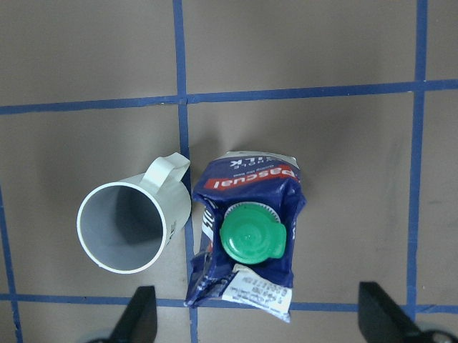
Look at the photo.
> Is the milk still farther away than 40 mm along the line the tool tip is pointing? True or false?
False.
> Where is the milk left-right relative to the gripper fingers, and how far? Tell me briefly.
Roughly 3 mm to the left for the milk.
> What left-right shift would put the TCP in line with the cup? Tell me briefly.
Approximately 127 mm to the left.
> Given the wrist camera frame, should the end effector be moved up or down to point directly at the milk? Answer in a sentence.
That's a move up.
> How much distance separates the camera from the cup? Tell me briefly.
Estimated at 361 mm.
